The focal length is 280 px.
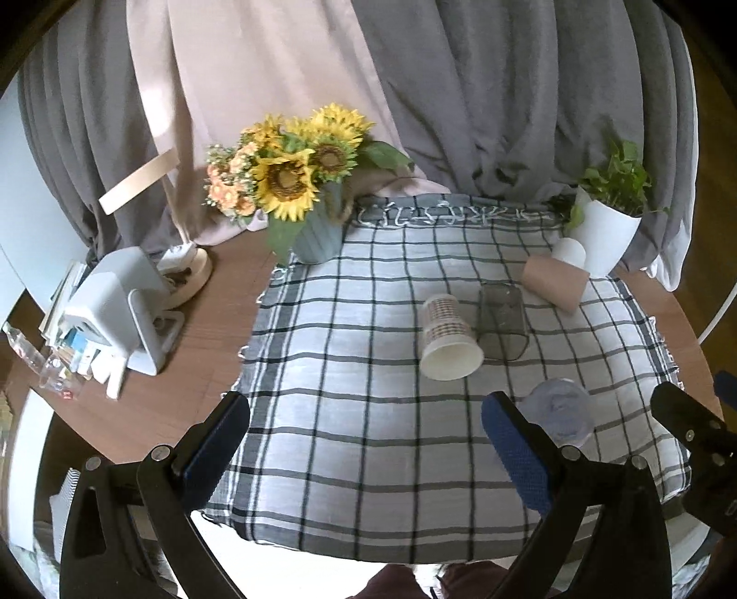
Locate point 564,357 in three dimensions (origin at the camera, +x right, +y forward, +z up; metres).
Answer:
(0.280, 0.324, -0.063)

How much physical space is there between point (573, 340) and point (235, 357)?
51.5 cm

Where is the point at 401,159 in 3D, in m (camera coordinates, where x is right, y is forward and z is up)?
(0.066, 0.450, 0.275)

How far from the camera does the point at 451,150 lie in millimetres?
466

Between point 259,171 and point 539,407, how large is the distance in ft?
1.261

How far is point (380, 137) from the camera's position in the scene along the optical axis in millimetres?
466

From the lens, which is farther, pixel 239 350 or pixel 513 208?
pixel 513 208

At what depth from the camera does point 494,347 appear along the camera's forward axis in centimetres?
35.5

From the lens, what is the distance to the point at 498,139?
1.427 feet

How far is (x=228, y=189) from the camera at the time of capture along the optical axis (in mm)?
311

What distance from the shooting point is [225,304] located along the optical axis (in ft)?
1.599

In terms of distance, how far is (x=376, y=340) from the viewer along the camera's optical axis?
0.387m

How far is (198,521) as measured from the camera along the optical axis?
0.231 m

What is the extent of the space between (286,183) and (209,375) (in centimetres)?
30.3

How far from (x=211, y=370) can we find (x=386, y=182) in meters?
0.505

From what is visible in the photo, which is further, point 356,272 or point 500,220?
point 500,220

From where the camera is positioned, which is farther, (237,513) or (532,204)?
(532,204)
